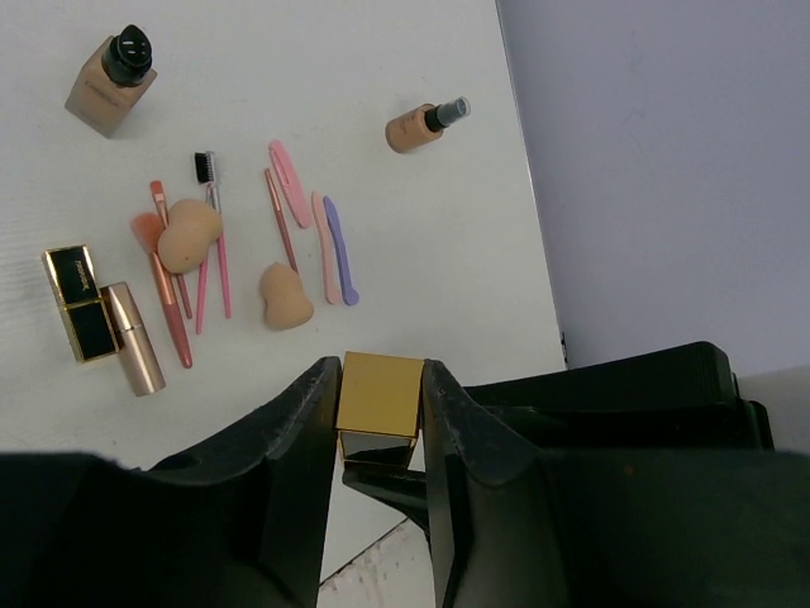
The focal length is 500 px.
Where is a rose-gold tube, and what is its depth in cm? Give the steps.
Position in the image: (139, 360)
Opposite edges: (111, 286), (151, 392)
Size in pixels = sqrt((151 - 111)^2 + (392 - 286)^2) = 113 px
Physical size: about 7.7 cm
Distance from the camera = focal length * physical size / size in pixels = 500 * 7.7 / 113 = 34.1 cm
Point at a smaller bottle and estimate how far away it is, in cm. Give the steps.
Position in the image: (420, 126)
Opposite edges: (387, 141), (469, 104)
Size in pixels = sqrt((469 - 387)^2 + (141 - 104)^2) = 90 px
Physical size: about 9.4 cm
Distance from the camera = focal length * physical size / size in pixels = 500 * 9.4 / 90 = 52.2 cm
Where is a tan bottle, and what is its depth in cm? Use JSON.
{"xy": [117, 76], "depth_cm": 28.0}
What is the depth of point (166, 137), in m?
0.369
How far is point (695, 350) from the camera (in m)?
0.155
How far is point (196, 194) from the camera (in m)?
0.383
